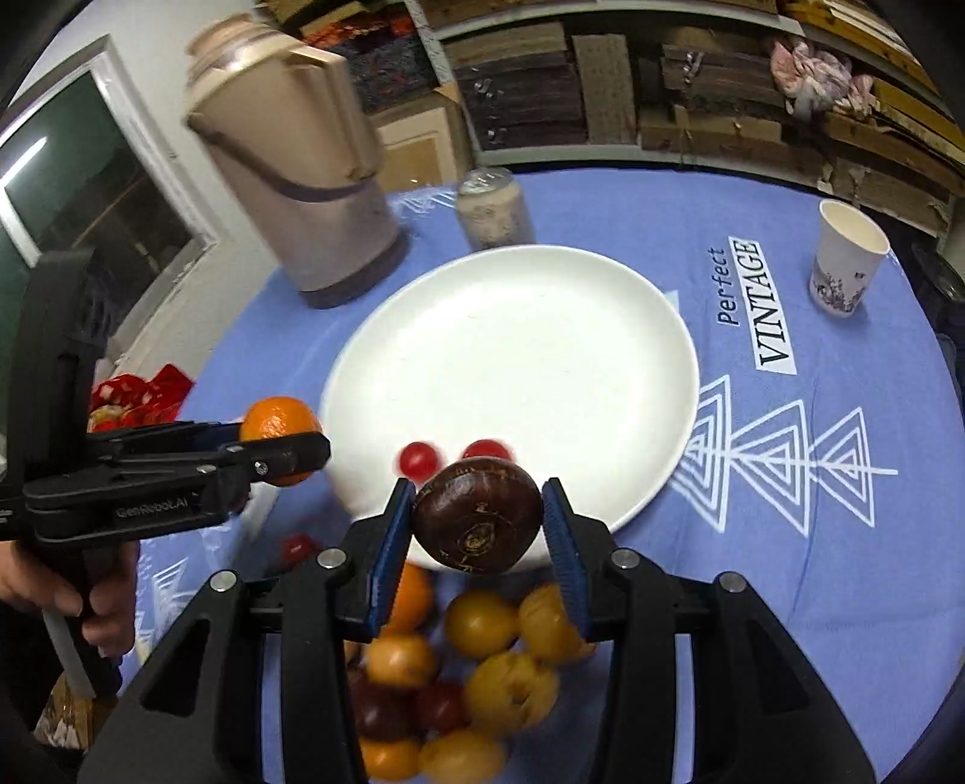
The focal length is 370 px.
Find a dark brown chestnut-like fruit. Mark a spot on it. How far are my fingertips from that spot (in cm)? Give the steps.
Where the fingertips would meet: at (479, 499), depth ≈ 12.9 cm
Dark brown chestnut-like fruit: at (477, 512), depth ≈ 10.3 cm
Forward = object depth − fingertip depth = 10.3 − 12.9 = -2.6 cm
Right of the fingertips ≈ -0.1 cm
Down from the fingertips ≈ -0.4 cm
Straight-line distance = √(forward² + right² + down²) = √((-2.6)² + (-0.1)² + (-0.4)²) = 2.6 cm
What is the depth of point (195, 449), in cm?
15.7
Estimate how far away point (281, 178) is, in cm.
26.1
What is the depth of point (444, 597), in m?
0.194
